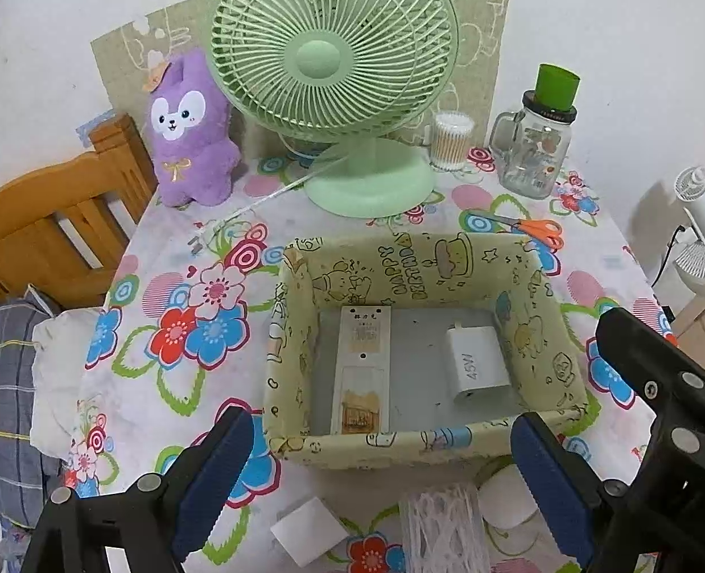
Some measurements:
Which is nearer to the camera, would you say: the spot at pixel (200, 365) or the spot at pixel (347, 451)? spot at pixel (347, 451)
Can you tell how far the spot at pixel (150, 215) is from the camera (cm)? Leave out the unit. 47.8
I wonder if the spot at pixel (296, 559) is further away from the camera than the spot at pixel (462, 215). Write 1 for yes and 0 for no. 0
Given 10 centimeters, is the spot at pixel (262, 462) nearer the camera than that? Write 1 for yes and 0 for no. 0
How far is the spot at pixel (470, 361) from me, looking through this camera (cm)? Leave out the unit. 26.5
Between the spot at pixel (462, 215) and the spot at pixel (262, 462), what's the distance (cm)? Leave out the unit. 36.1
